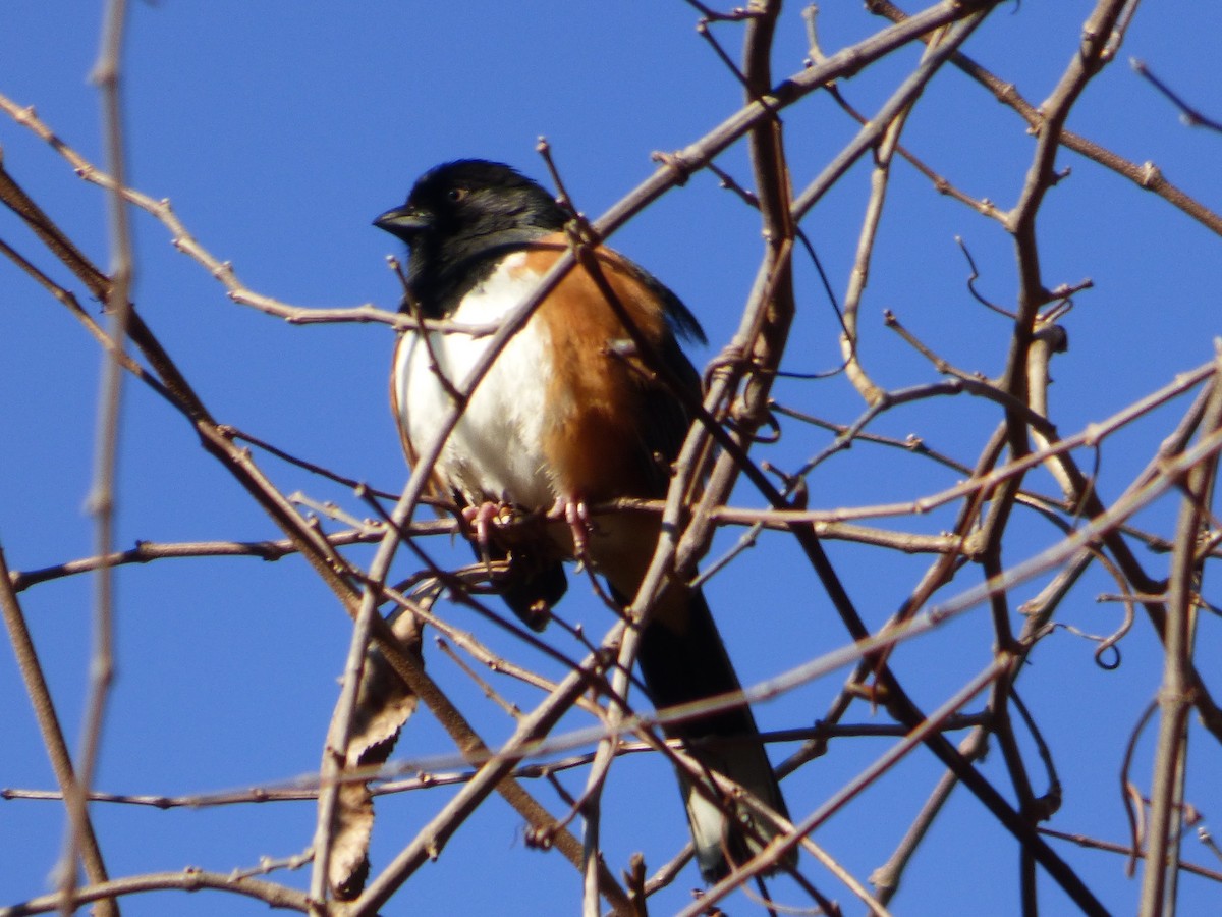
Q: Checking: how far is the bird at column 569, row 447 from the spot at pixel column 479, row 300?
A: 47 millimeters
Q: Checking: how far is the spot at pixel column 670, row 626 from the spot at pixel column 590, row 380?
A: 67 millimeters
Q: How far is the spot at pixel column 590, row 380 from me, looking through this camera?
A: 555 millimeters
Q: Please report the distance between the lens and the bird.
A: 556 millimeters
